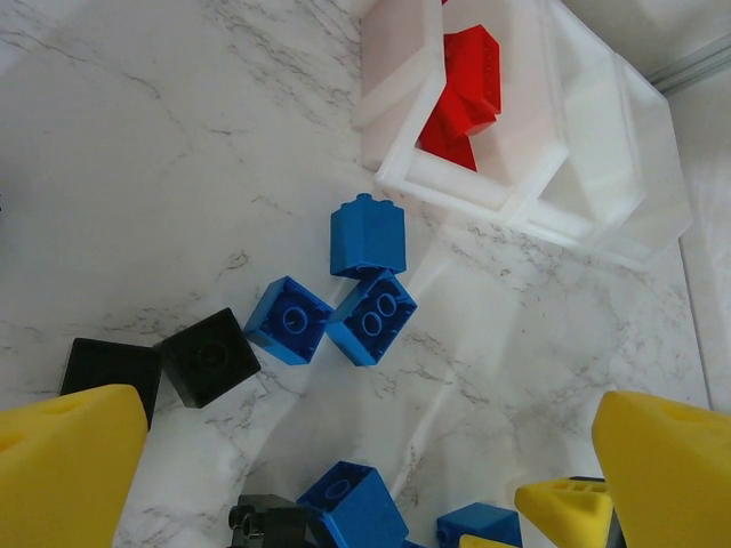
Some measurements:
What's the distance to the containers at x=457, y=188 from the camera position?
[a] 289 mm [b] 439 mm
a

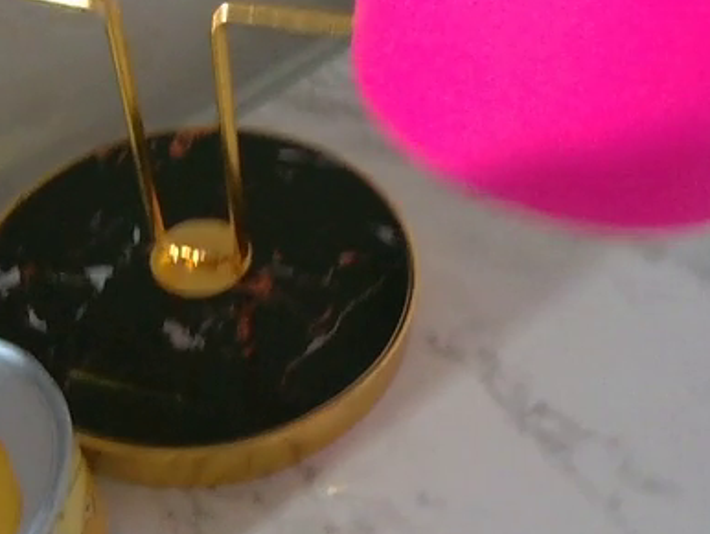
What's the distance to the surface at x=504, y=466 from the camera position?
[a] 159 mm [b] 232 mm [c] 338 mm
b

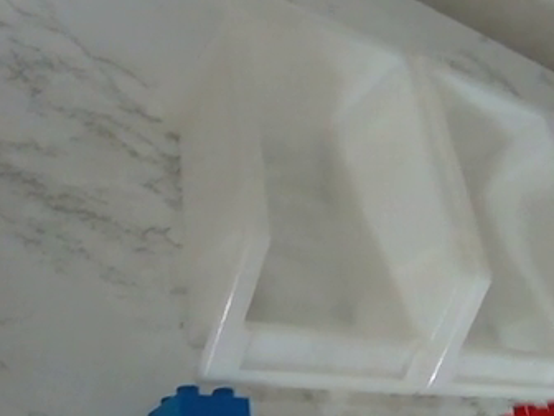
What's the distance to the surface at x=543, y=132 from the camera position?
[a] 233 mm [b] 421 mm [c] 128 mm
b

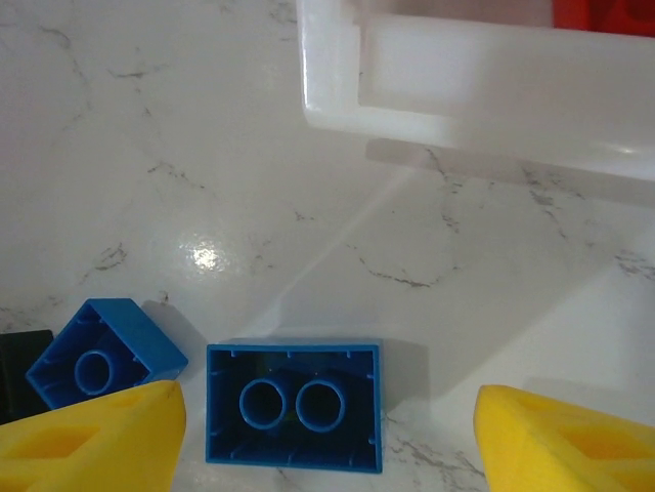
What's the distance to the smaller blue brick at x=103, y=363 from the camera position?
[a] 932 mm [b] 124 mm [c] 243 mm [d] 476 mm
b

